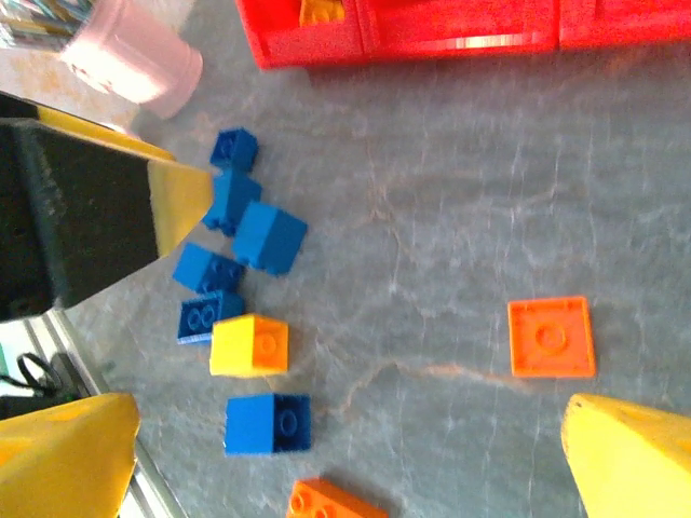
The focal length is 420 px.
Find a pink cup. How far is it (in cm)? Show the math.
Location: (123, 51)
Endpoints: (114, 92), (160, 24)
Apparent size = √((160 − 114)² + (92 − 24)²) = 82 px
Real size ≈ 8.8 cm
Distance = focal length × real size ÷ apparent size = 420 × 8.8 ÷ 82 = 45.1 cm
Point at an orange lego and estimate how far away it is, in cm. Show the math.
Location: (551, 335)
Endpoints: (548, 299), (554, 376)
Apparent size = √((554 − 548)² + (376 − 299)²) = 77 px
Real size ≈ 3.2 cm
Distance = focal length × real size ÷ apparent size = 420 × 3.2 ÷ 77 = 17.5 cm
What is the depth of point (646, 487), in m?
0.069
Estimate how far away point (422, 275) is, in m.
0.237
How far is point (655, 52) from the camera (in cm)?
20.2
